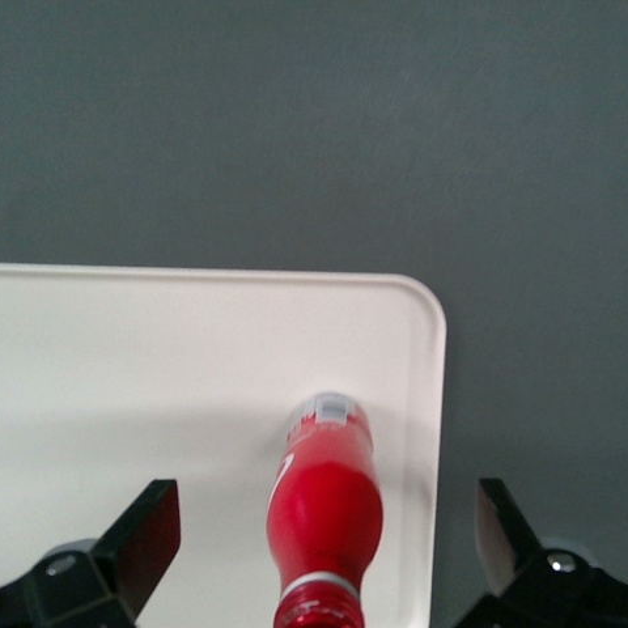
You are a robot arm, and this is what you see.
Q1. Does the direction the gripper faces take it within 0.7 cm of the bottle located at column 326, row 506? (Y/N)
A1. N

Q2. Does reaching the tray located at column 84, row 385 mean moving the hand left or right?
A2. left

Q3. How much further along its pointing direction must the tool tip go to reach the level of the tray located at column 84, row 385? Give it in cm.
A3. 14.2 cm

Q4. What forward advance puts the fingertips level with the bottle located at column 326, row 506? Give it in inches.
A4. 0.8 in

